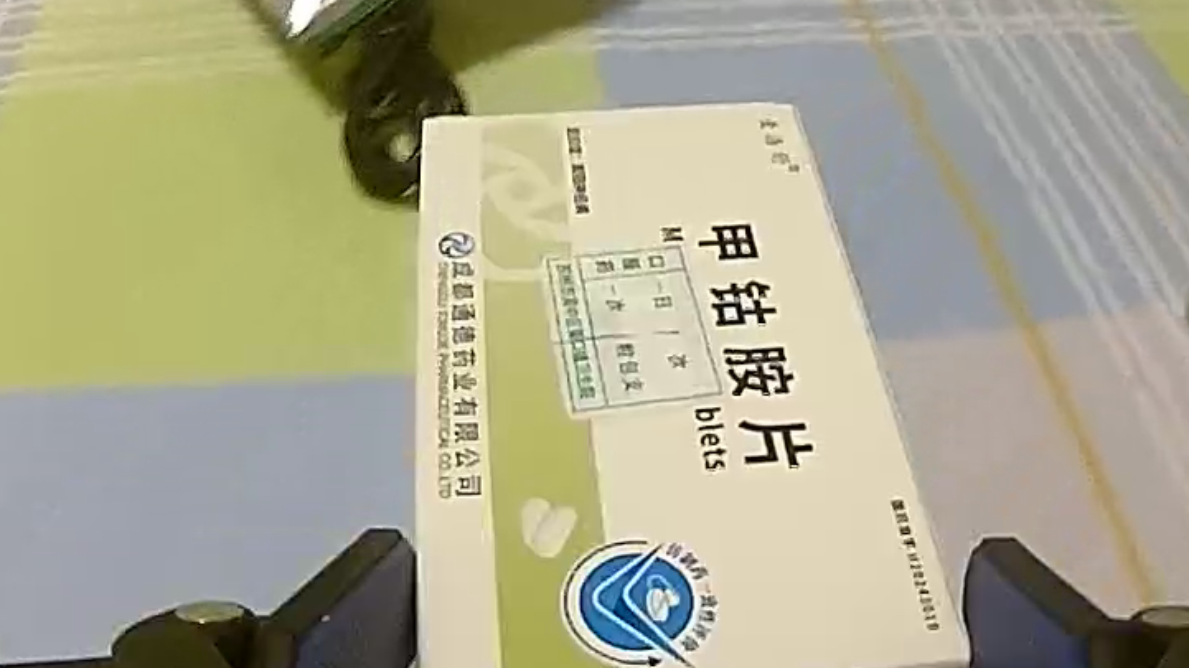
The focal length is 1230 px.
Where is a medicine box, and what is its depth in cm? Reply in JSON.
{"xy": [672, 432], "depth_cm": 16.7}
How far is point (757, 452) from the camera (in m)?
0.17
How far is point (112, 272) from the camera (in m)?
0.23
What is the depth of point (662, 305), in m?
0.18
